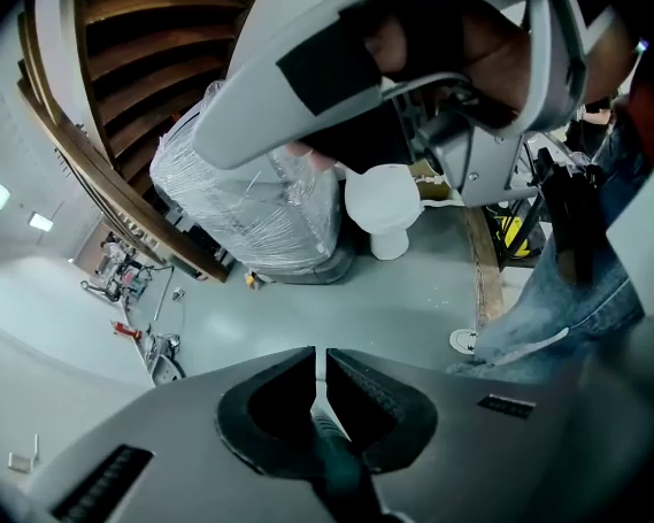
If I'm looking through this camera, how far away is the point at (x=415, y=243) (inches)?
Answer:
43.2 in
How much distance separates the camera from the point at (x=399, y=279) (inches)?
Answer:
39.6 in
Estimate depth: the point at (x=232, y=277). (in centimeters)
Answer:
154.0 cm
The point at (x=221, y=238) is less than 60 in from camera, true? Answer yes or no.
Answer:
yes
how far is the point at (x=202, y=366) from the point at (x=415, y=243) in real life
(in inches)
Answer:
75.2 in
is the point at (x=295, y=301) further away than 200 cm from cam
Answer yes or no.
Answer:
no
